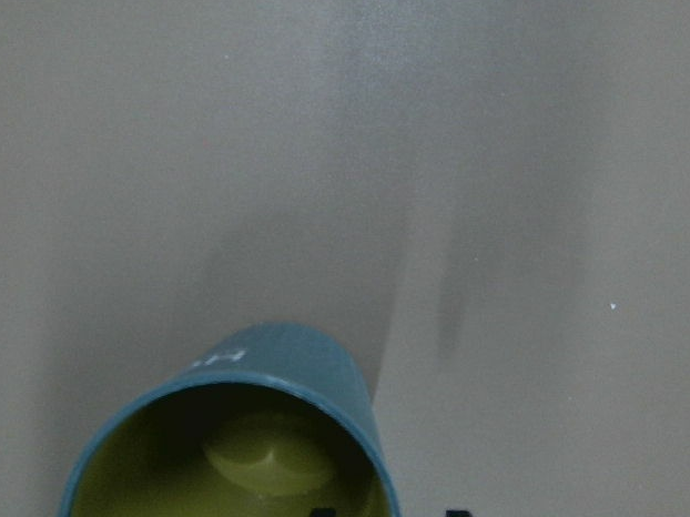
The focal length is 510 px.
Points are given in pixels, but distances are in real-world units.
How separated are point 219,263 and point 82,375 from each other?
75 mm

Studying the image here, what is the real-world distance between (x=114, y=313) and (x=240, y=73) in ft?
0.375

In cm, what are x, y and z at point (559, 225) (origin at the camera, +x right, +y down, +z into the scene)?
(9.1, -1.4, 21.8)

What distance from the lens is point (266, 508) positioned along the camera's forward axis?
0.212 meters

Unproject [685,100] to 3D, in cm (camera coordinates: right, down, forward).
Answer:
(14.4, -6.7, 21.6)

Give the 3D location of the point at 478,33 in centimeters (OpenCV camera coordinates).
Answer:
(5.6, -9.4, 21.5)

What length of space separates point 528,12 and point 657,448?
195 mm

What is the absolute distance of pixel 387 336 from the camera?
219 mm

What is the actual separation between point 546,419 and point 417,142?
0.131 m

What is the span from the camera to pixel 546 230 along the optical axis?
21.8cm

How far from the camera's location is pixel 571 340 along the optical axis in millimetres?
220

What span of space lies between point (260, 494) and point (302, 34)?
194mm

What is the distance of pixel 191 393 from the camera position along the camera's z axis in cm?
21.5

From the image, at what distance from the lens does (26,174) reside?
215 mm

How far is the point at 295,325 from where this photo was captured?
0.699 feet

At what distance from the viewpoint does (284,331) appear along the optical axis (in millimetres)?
198

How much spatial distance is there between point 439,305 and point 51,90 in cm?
18.7

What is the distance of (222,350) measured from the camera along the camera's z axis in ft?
0.569
